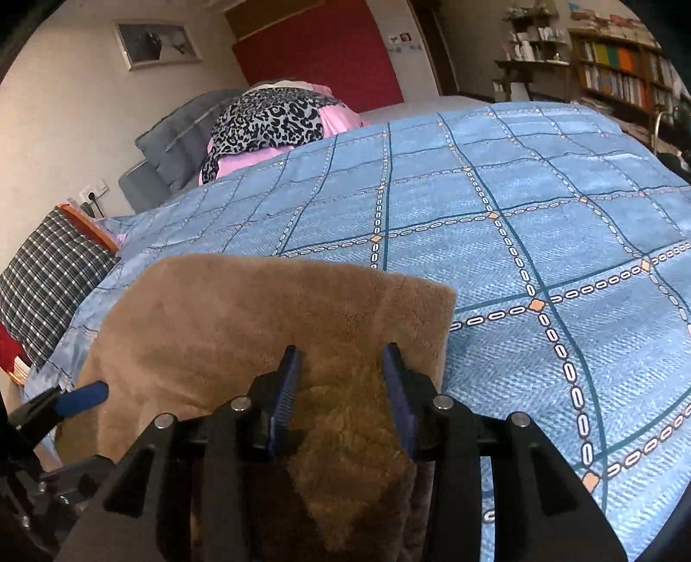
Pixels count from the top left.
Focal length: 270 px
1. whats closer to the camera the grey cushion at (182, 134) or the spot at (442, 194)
the spot at (442, 194)
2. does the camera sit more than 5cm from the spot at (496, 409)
yes
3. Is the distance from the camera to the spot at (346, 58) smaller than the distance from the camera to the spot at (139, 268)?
no
